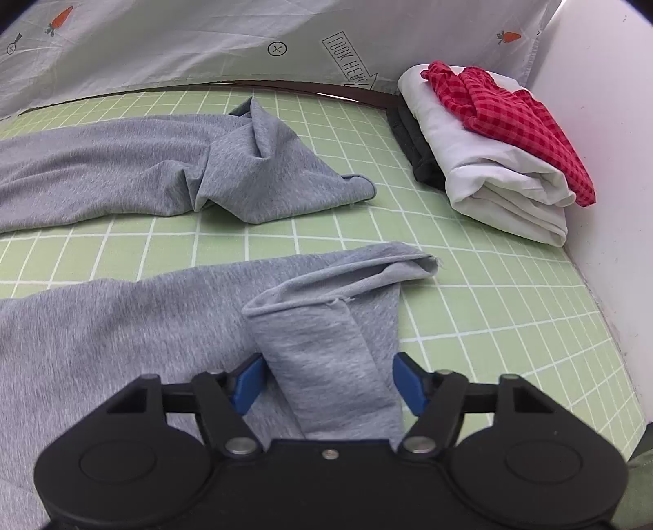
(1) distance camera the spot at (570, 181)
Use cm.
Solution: 27.1 cm
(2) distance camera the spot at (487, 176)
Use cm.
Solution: 26.2 cm
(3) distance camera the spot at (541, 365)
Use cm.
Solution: 22.3 cm
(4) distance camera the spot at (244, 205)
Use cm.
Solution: 21.3 cm
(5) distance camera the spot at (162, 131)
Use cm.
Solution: 25.5 cm
